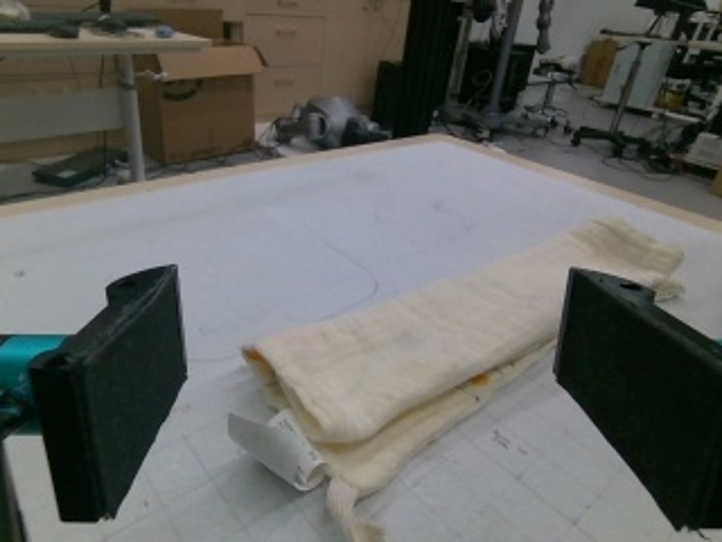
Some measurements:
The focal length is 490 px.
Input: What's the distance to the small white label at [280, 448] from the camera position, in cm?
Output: 17.2 centimetres
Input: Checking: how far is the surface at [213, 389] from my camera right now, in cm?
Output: 22.3 centimetres
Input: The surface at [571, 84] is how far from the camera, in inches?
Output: 147.3 inches
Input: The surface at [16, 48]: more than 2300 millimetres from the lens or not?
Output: Nope
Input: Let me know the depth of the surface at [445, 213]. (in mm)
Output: 438 millimetres
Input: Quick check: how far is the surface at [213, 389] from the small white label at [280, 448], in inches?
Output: 2.6 inches
